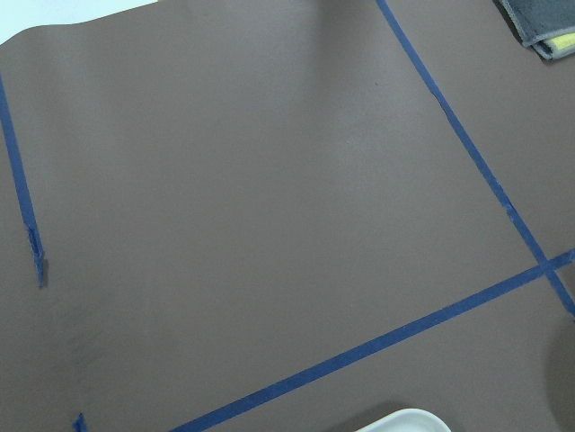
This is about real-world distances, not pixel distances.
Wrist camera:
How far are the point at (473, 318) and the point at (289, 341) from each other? 15.5 cm.
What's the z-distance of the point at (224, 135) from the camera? 39.2 cm.
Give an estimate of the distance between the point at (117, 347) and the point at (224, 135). 20.4 cm.
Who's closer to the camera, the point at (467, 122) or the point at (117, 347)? The point at (117, 347).
